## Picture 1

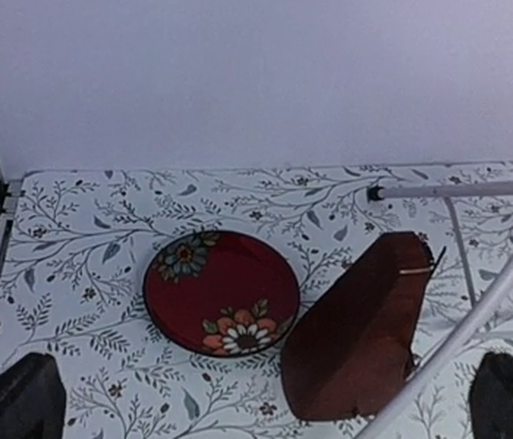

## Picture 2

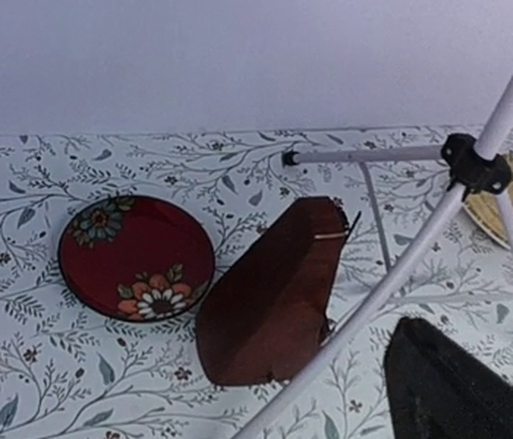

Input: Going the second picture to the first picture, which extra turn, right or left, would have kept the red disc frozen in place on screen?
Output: right
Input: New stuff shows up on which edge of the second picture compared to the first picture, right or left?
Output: right
